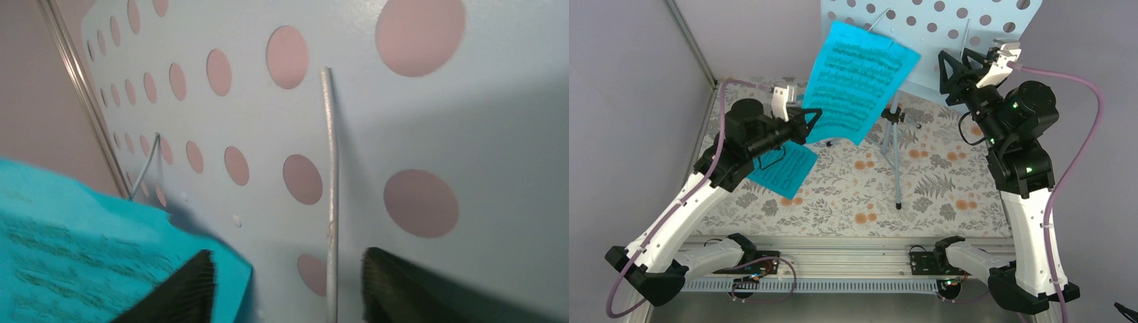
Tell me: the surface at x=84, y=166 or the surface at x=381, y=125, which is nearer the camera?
surface at x=381, y=125
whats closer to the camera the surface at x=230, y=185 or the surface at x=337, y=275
surface at x=337, y=275
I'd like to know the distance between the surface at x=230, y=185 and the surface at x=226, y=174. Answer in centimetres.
0.6
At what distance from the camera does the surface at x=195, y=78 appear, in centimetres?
14.2
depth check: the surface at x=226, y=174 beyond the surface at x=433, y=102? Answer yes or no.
Yes
